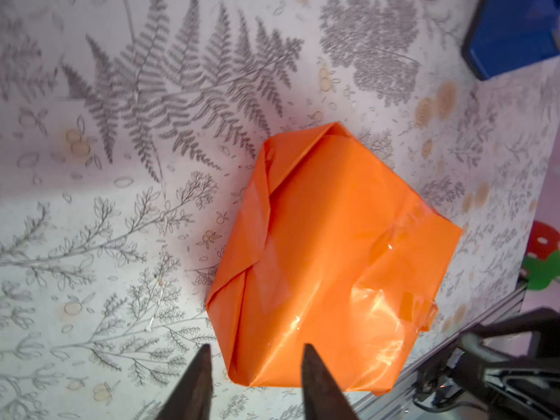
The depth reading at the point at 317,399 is 6.8 cm.
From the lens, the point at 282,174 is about 14.0 cm away.
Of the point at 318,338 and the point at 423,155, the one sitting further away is the point at 423,155.
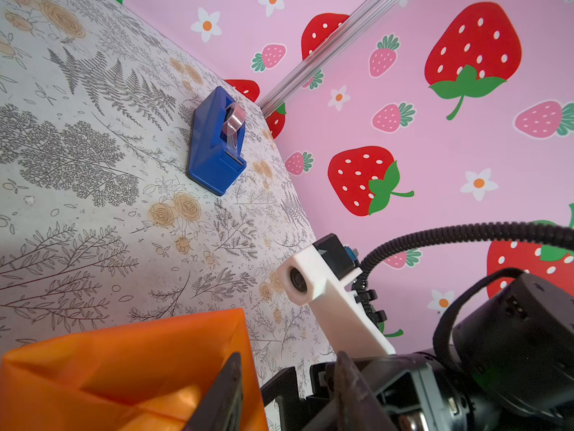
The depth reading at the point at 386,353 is 12.4 cm.
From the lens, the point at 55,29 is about 26.9 cm away.
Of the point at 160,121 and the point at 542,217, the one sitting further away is the point at 542,217.
